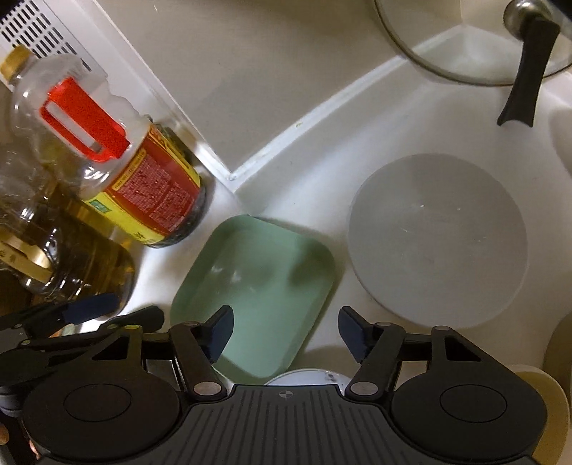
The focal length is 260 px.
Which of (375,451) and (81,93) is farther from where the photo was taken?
(81,93)

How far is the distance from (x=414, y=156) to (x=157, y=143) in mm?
227

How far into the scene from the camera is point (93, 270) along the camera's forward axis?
25.4 centimetres

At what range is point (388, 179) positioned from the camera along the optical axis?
16.8 cm

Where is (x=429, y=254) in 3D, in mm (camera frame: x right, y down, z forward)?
(106, 7, 162)

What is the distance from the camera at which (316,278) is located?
0.730 feet

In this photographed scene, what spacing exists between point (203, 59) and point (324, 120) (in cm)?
12.3

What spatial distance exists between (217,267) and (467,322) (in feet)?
0.738

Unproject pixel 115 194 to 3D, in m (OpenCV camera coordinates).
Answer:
(-0.151, -0.046, 0.212)

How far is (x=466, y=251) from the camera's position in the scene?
15.0 centimetres

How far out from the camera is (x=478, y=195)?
0.467 ft

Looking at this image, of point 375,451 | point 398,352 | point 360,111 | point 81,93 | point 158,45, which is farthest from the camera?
point 360,111

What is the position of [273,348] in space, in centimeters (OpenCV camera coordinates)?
(-0.3, 8.7, 21.0)

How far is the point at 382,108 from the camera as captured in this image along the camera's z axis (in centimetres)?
24.9

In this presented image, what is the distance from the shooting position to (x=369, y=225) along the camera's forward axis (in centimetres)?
16.7

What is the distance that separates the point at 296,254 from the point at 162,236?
15.5 cm

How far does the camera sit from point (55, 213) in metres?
0.214

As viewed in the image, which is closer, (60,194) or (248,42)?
(248,42)

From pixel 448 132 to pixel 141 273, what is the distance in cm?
41.2

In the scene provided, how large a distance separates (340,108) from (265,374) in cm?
24.8

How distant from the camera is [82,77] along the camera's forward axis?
0.151 m

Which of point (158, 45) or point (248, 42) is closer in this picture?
point (158, 45)

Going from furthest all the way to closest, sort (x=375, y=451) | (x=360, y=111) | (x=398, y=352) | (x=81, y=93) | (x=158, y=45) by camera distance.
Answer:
(x=360, y=111) → (x=81, y=93) → (x=158, y=45) → (x=398, y=352) → (x=375, y=451)
